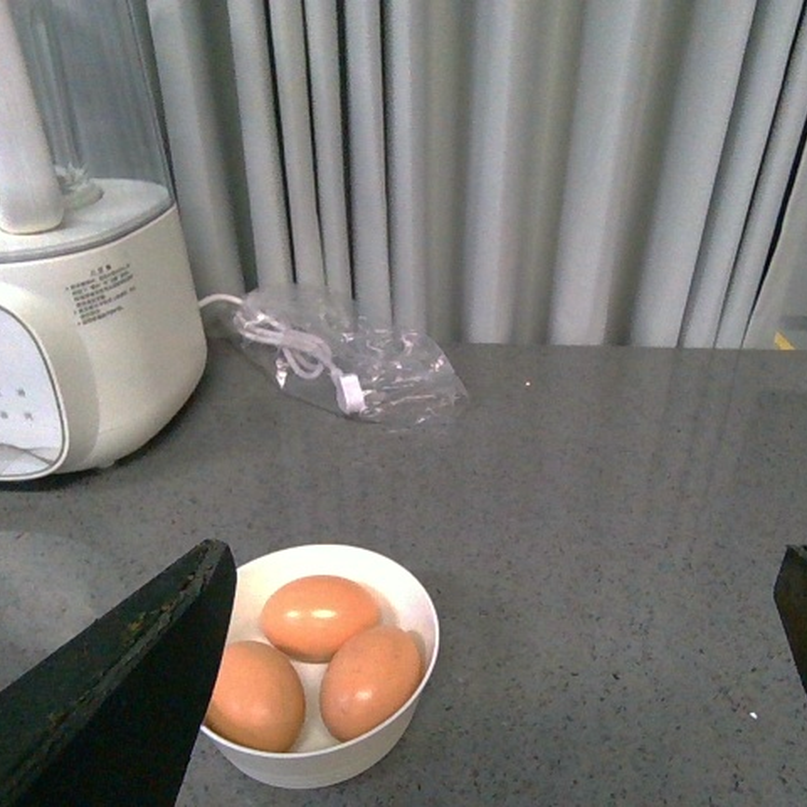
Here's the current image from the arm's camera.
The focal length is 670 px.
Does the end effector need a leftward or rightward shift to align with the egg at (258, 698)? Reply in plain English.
Horizontally, the egg at (258, 698) is offset from the gripper to the left.
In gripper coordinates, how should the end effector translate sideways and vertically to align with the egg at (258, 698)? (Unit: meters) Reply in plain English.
The alignment correction needed for the egg at (258, 698) in gripper coordinates is 0.086 m left and 0.179 m down.
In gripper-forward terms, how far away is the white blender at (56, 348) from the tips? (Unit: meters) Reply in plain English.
Counting only the direction the gripper points, the white blender at (56, 348) is ahead of the jaw tips by 0.293 m.
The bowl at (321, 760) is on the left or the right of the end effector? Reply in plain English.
Horizontally, the bowl at (321, 760) is offset from the gripper to the left.
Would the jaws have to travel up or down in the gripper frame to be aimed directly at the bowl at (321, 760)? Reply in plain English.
To aim directly at the bowl at (321, 760), the end effector must shift, in its own frame, down.
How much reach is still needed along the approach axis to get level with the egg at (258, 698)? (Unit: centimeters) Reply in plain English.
Counting only the direction the gripper points, the egg at (258, 698) is ahead of the jaw tips by 10.9 cm.
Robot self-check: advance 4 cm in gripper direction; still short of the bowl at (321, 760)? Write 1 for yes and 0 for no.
1
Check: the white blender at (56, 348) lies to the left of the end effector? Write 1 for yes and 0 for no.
1
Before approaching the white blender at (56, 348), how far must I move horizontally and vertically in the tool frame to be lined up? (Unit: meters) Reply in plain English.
The sideways and vertical offset from the gripper's axis to the white blender at (56, 348) is 0.243 m left and 0.100 m down.
